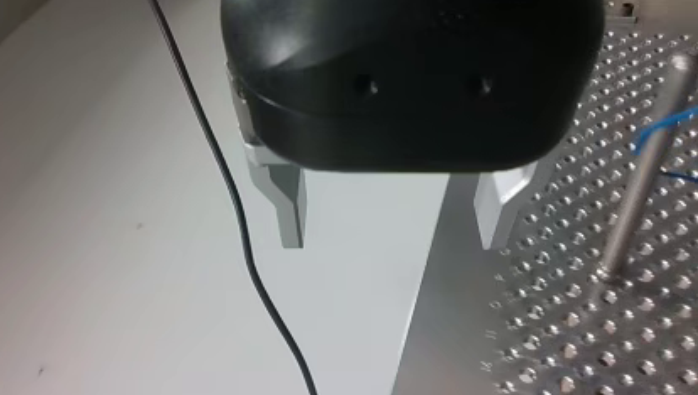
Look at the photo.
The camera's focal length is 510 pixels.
Which one's nearer, the point at (x=383, y=189) or the point at (x=616, y=58)? -> the point at (x=616, y=58)
Find the distance between the point at (x=130, y=39) and the camera. (in feet) -> ~6.5 ft
Am I right that the point at (x=634, y=68) is closer to the camera than the point at (x=102, y=330), or not? True or false? -> true
From the camera, how far is the point at (x=98, y=242) (feet)? -> ~4.4 ft
Depth estimate for the point at (x=102, y=264), please. (in feet) -> ~4.2 ft
How far are the point at (x=130, y=39) and the point at (x=616, y=58) from each other (feet)? -> ~6.4 ft
